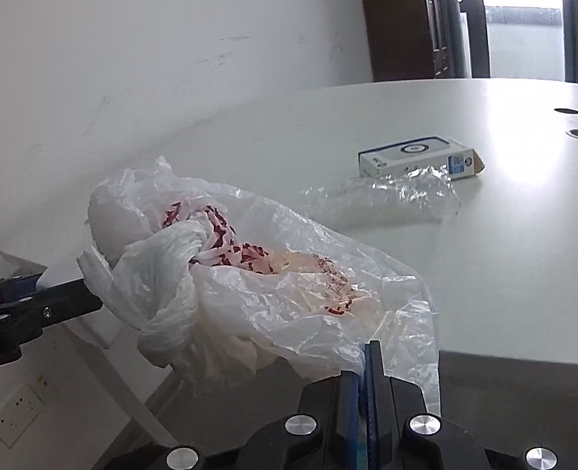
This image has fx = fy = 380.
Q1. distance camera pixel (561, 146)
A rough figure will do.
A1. Depth: 16 inches.

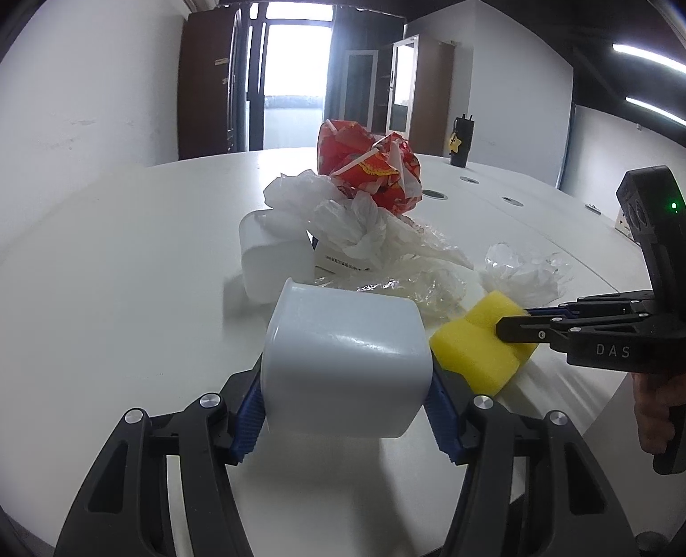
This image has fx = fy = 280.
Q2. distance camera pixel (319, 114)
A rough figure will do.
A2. Depth: 115 inches.

